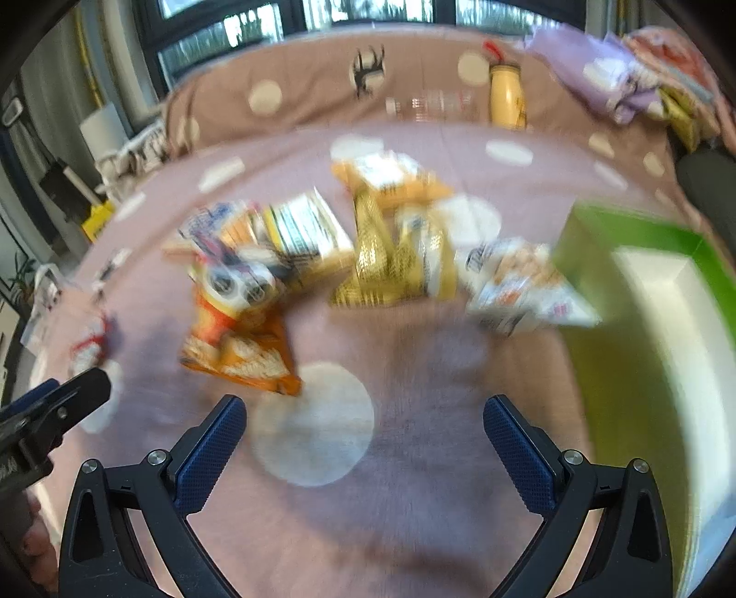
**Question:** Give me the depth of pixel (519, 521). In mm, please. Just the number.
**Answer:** 95

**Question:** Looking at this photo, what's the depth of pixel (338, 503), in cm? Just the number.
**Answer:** 11.3

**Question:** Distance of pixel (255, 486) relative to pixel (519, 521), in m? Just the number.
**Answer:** 0.134

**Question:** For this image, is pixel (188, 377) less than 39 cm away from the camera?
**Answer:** Yes

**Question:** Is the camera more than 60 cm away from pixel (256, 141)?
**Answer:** No

